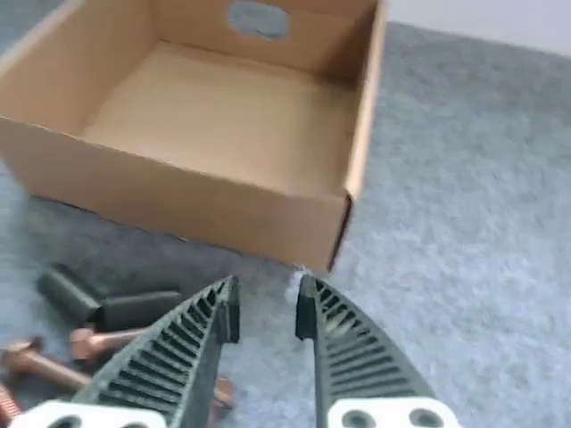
What's the additional depth of the spot at (229, 66) compared with the spot at (153, 144)? about 6.1 cm
Depth to the spot at (92, 74), please. about 27.8 cm
From where the camera is, is the spot at (62, 194) the more distant one compared to the spot at (100, 166)? True or false? true
how far away is the spot at (81, 115) from the spot at (62, 194) about 7.3 cm
What's the depth of the spot at (81, 115) in this frame? about 27.4 cm
What distance separates the spot at (352, 49) from the camera? about 31.4 cm
